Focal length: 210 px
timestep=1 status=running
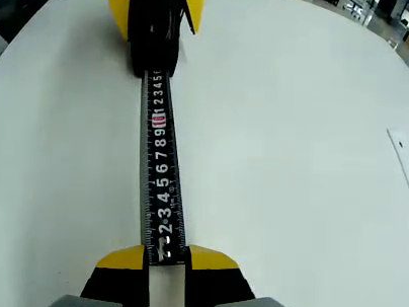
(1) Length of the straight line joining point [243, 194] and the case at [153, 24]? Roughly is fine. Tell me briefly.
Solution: Looks like 15 cm.
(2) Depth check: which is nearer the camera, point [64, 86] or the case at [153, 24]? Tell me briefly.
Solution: The closer one is the case at [153, 24].
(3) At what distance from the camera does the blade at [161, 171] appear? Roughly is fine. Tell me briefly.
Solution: Close to 14 cm.
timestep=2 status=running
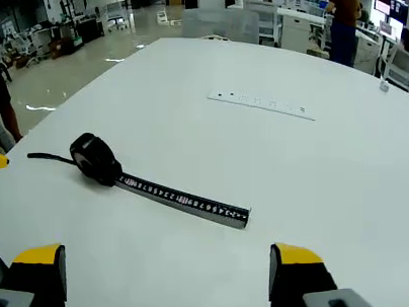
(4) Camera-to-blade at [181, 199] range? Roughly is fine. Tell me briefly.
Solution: It's about 33 cm away.
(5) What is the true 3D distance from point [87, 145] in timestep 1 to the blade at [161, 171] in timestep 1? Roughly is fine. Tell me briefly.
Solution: Straight line: 7 cm.
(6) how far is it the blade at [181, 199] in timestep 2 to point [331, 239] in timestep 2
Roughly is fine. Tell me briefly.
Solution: Just about 26 cm.
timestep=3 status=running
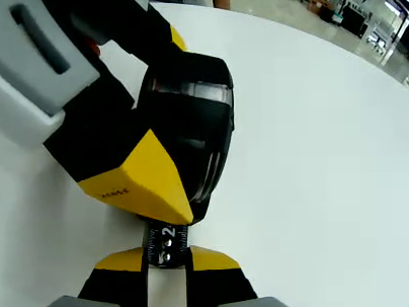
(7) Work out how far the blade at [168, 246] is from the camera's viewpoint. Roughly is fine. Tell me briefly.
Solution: The blade at [168, 246] sits about 11 cm away.
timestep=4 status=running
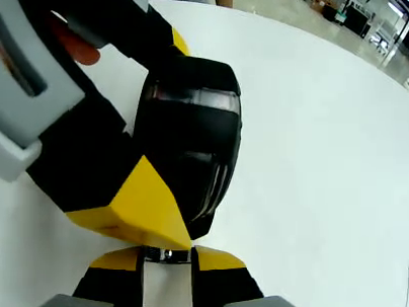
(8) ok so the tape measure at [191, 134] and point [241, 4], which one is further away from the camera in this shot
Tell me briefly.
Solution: That would be point [241, 4].
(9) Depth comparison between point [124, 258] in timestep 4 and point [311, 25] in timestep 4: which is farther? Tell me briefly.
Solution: Point [311, 25] in timestep 4 is farther.
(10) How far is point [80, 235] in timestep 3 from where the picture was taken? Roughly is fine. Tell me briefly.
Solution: About 12 cm.
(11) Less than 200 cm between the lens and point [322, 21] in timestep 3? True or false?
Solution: False.
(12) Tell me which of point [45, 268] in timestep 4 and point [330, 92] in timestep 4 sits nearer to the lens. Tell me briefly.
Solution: The closer one is point [45, 268] in timestep 4.
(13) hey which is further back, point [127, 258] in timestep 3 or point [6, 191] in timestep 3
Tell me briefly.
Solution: I think point [6, 191] in timestep 3.
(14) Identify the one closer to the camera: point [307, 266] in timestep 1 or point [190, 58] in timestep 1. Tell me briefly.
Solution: Looks like point [307, 266] in timestep 1.
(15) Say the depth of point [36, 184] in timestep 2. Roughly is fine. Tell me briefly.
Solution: The camera is 34 cm from point [36, 184] in timestep 2.
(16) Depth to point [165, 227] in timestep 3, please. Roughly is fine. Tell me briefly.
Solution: Maybe 12 cm.
